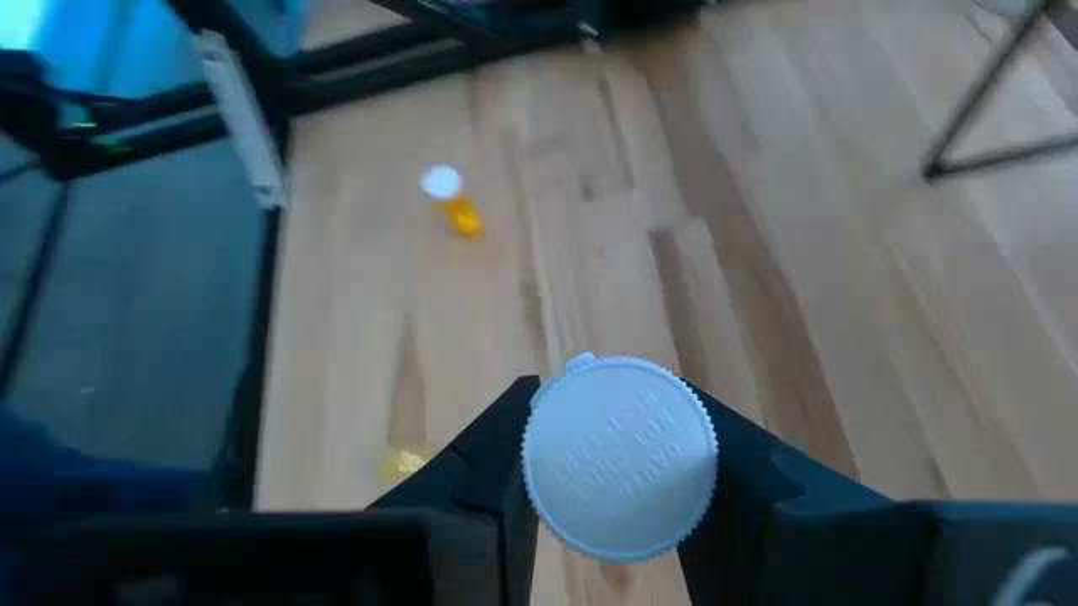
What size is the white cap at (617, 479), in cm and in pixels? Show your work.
Real size ≈ 2.6 cm
Edges: (609, 562), (629, 357)
Size in pixels = sqrt((629 - 609)^2 + (562 - 357)^2) = 206 px
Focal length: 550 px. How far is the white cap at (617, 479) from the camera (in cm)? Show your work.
Depth = focal length * real size / size in pixels = 550 * 2.6 / 206 = 6.9 cm
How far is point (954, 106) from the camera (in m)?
0.412
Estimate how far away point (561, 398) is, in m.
0.073
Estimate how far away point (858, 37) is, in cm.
45.7
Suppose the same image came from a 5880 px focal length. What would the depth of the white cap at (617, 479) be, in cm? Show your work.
Depth = focal length * real size / size in pixels = 5880 * 2.6 / 206 = 74.2 cm
